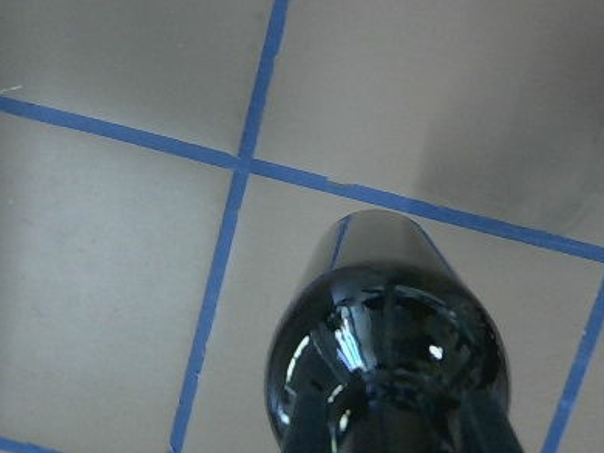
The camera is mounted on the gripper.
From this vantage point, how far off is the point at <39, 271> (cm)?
49.3 centimetres
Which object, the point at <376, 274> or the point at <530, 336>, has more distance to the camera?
the point at <530, 336>
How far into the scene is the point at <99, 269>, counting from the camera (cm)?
48.7 centimetres
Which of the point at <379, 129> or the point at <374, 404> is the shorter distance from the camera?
the point at <374, 404>
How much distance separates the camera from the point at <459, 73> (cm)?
42.6 centimetres
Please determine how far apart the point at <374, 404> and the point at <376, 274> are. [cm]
5.4 centimetres
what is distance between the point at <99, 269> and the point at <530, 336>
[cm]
28.7 centimetres
